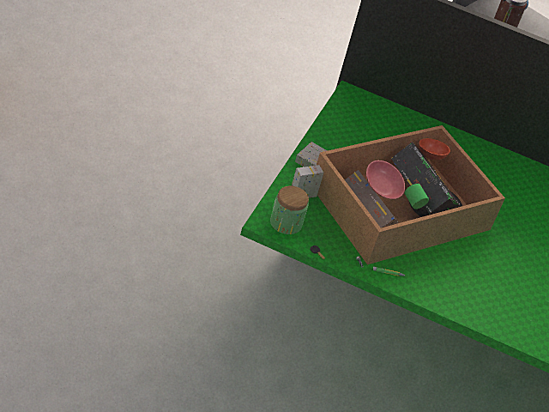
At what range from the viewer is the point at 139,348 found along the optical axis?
134.85 inches

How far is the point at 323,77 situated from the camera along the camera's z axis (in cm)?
459.3

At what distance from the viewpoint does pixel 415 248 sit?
2.860m

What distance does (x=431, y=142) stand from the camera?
304.1 centimetres

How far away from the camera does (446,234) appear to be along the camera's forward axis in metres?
2.887

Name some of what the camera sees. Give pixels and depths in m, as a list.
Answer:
- box [308,179]: 2.880 m

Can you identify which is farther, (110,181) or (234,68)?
(234,68)

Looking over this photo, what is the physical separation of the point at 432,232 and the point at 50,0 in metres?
2.406

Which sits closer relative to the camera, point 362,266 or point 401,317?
point 362,266

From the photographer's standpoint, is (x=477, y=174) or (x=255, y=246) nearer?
(x=477, y=174)

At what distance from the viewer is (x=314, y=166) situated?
113.90 inches

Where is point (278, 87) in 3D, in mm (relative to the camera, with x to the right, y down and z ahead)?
(16, -478, 4486)

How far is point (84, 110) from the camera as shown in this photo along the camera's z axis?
13.666ft

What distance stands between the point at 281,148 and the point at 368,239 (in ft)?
4.909

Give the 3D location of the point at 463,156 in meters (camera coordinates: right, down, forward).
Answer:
(0.512, -0.134, 2.999)

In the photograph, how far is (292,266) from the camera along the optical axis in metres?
3.795

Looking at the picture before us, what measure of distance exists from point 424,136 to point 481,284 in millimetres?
464

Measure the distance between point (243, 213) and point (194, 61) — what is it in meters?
0.866
